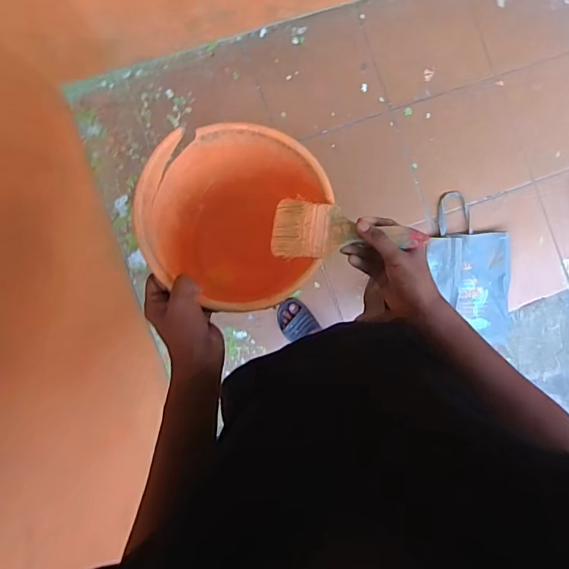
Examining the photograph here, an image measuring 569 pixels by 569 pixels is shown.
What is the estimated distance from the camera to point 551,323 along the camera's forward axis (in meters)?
1.529

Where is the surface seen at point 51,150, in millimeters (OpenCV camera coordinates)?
(-531, -316, 1075)

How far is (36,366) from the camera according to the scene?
106.1 centimetres

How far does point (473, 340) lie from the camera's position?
1.606ft

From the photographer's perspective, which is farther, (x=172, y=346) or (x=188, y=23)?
(x=188, y=23)

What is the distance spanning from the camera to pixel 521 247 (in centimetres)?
145.0

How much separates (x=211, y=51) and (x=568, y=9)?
51.53 inches

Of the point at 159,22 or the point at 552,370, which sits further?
the point at 552,370

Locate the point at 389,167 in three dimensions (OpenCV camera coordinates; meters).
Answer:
(0.374, -0.414, 1.487)

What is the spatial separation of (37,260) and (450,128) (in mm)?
1285

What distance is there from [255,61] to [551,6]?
1.104 metres

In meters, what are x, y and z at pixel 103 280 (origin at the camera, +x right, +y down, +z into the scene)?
(-0.481, -0.020, 1.286)

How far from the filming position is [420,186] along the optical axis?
1.480 m

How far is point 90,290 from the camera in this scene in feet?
4.060

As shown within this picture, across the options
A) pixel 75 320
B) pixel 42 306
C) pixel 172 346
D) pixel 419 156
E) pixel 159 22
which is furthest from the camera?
pixel 419 156

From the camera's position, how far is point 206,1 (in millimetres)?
1313

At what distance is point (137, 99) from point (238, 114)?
33.0cm

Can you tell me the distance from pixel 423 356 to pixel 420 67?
51.11 inches

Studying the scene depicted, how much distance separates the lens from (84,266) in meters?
1.211

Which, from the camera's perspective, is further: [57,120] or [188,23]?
[188,23]

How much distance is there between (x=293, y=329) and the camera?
1.483 metres

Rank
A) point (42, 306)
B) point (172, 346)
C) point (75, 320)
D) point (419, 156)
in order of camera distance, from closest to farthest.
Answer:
point (172, 346) < point (42, 306) < point (75, 320) < point (419, 156)

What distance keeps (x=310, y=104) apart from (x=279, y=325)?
76.6 centimetres
